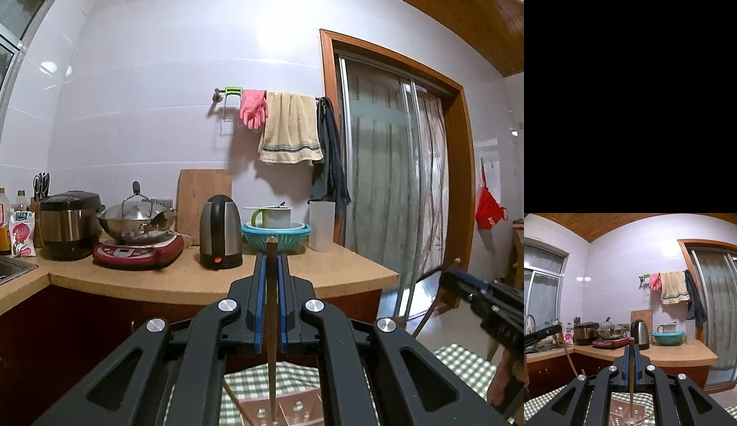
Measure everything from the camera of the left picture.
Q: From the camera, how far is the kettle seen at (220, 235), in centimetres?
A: About 69.9 centimetres from the camera.
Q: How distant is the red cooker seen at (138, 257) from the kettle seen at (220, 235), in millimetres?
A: Looks like 275 millimetres.
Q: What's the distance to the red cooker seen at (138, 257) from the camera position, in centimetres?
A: Its depth is about 63.6 centimetres.
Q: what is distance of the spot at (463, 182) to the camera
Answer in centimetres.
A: Looks like 142.6 centimetres.
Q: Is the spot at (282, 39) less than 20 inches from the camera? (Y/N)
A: N
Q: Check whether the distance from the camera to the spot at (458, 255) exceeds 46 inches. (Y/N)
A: Y
